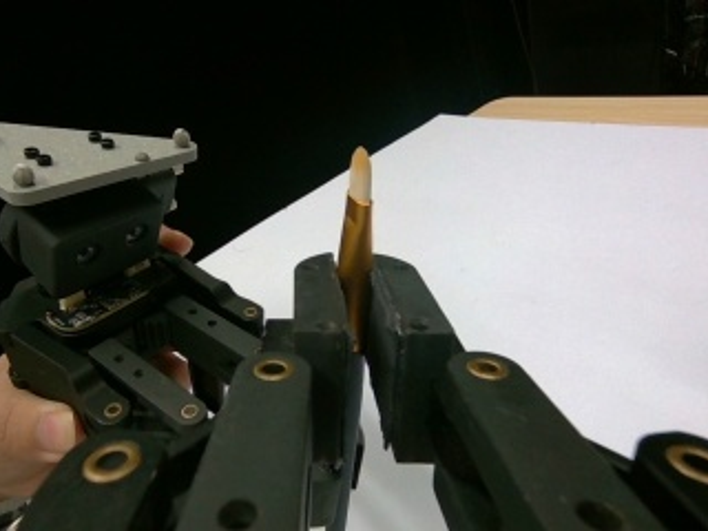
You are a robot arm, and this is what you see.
Q: how far between the spot at pixel x=129, y=266 and the spot at pixel x=516, y=211
a) 0.304 m
b) 0.153 m
A: a
Q: distance from camera to the spot at pixel x=244, y=313?
a) 0.293 m
b) 0.179 m
c) 0.479 m
A: b
Q: State how much farther from the camera the spot at pixel x=600, y=175 is than the spot at pixel x=129, y=266.
a) 0.221 m
b) 0.349 m
c) 0.089 m
d) 0.140 m
A: a
Q: Can you tell how far the spot at pixel x=516, y=211 is from the camera?
a) 0.085 m
b) 0.829 m
c) 0.388 m
d) 0.182 m
A: c
Q: Going by depth from the camera, is the spot at pixel x=611, y=295 the nearer one relative to the spot at pixel x=235, y=397?
a) No
b) Yes
A: a
Q: Report the point-to-point distance between the spot at pixel x=244, y=313 and the spot at pixel x=600, y=175.
a) 0.472 m
b) 0.328 m
A: b
Q: What's the distance to the spot at pixel x=640, y=25 from the camera position?
a) 1.377 m
b) 6.000 m
c) 12.527 m
d) 2.874 m
A: a
